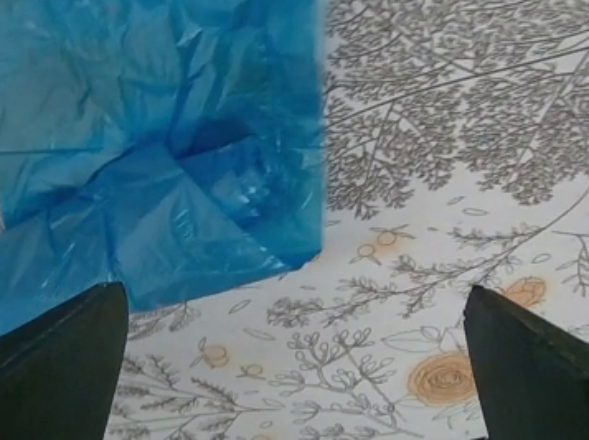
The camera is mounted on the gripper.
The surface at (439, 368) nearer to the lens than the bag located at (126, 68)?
no

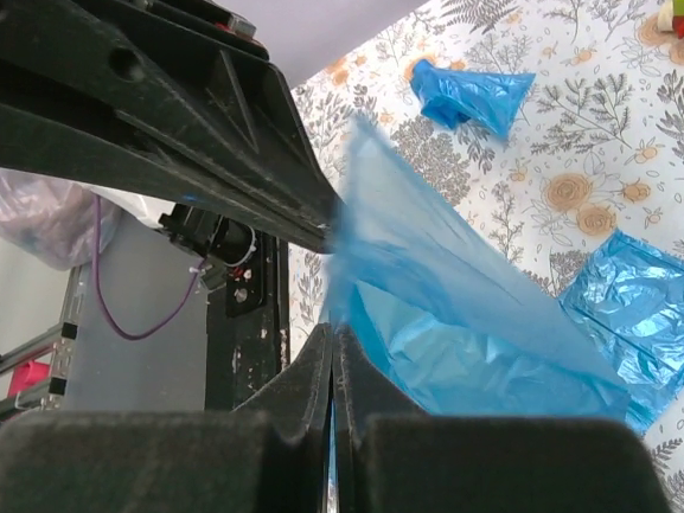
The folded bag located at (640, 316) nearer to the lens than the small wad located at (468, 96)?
yes

